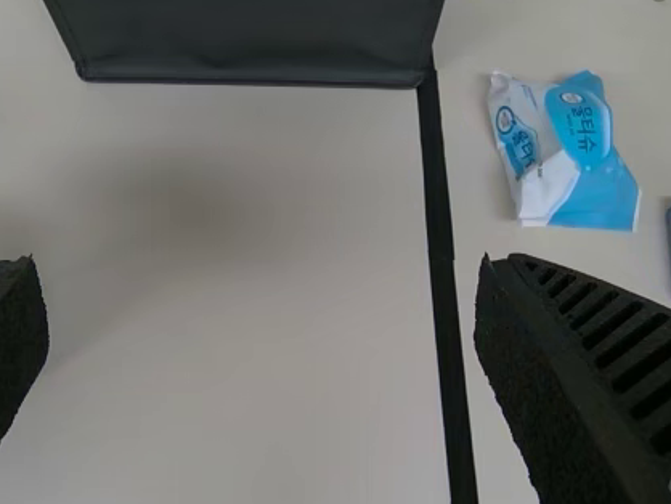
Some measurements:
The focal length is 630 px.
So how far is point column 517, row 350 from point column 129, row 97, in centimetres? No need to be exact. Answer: 48 cm.
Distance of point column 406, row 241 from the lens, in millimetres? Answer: 478 mm.
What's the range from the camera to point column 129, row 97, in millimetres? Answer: 515 mm.
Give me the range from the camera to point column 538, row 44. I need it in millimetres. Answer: 566 mm.
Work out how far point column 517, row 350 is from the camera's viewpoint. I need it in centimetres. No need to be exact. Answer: 10 cm.
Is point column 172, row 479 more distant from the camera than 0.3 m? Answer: Yep.
